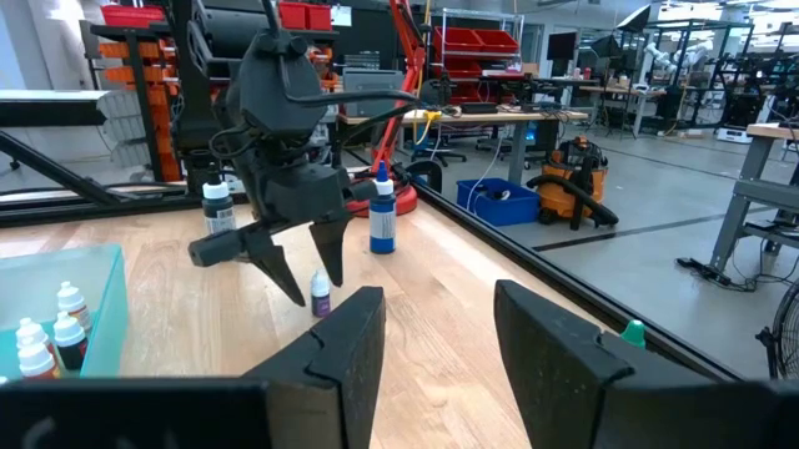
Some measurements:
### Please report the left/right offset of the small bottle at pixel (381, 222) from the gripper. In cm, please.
Left: 3.7 centimetres.

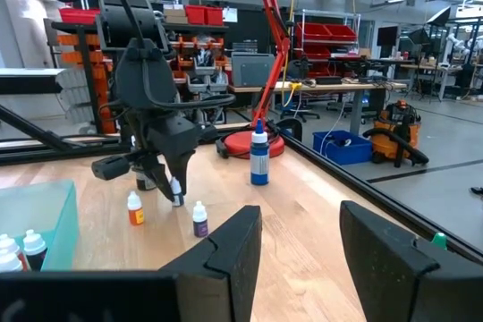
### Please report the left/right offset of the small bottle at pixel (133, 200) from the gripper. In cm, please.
Left: 20.5 centimetres.

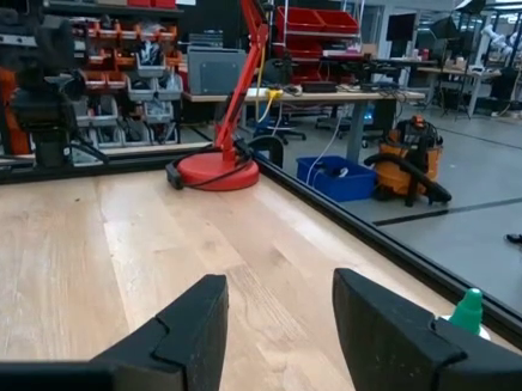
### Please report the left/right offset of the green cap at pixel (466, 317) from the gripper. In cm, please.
Right: 10.1 centimetres.

